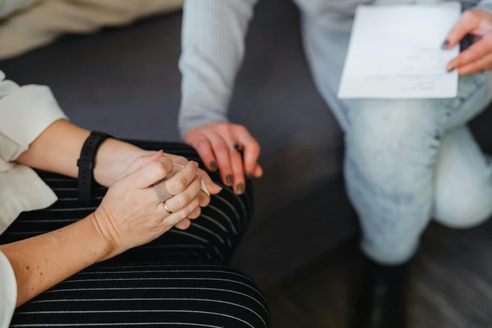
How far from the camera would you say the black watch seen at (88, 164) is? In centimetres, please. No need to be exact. Estimated at 70 cm.
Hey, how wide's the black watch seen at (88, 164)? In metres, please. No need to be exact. About 0.02 m, judging by the image.
